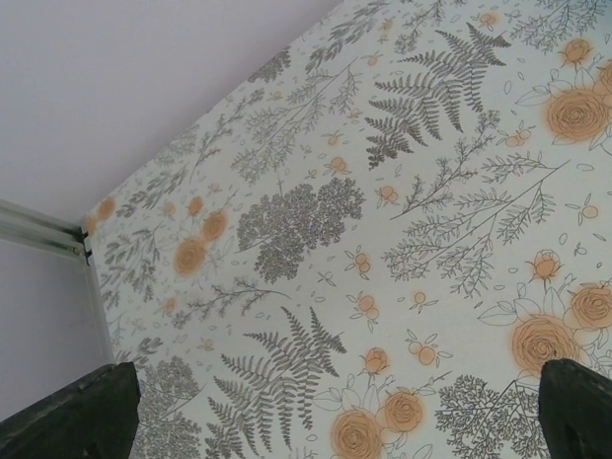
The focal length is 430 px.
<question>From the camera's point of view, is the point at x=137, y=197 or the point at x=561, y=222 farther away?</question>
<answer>The point at x=137, y=197</answer>
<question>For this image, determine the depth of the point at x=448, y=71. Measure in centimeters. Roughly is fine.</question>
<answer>37 cm</answer>
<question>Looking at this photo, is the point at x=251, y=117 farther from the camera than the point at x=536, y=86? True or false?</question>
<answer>True</answer>
